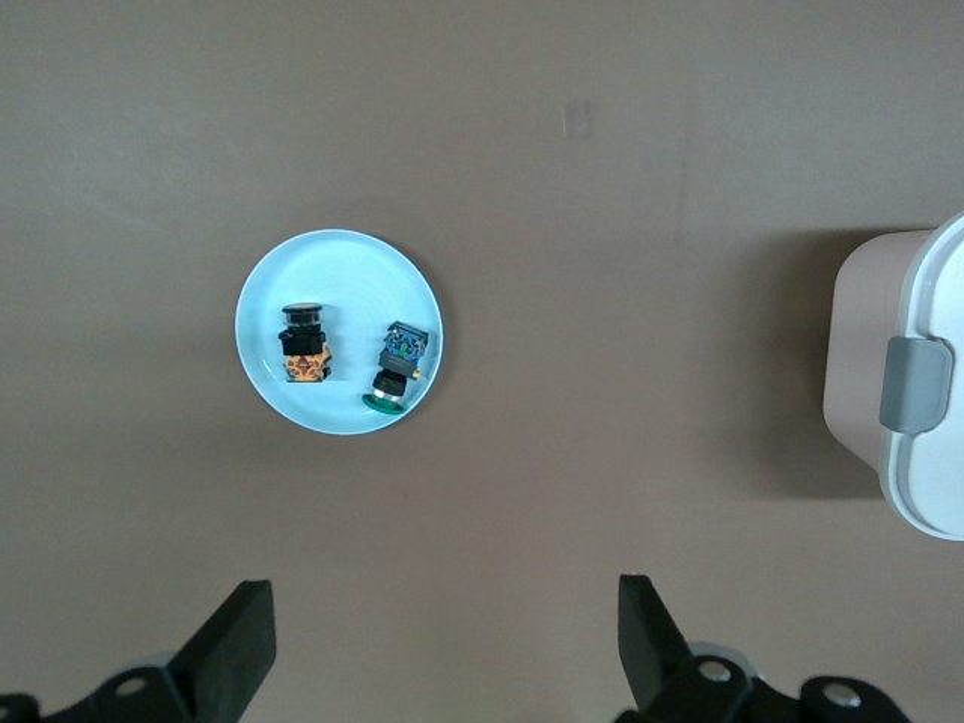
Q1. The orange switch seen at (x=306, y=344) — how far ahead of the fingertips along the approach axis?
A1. That'd be 347 millimeters.

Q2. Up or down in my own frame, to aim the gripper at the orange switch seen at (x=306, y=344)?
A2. Move up.

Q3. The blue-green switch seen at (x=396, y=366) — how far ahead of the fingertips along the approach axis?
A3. That'd be 347 millimeters.

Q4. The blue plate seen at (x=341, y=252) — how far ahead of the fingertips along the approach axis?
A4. That'd be 360 millimeters.

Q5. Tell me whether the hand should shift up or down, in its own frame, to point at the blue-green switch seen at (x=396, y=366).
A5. It's up.

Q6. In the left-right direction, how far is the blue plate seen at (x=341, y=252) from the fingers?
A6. From here, 118 millimeters left.

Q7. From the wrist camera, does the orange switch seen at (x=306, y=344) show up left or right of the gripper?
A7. For the orange switch seen at (x=306, y=344), it's left.

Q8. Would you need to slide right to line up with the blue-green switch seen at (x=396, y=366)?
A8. No

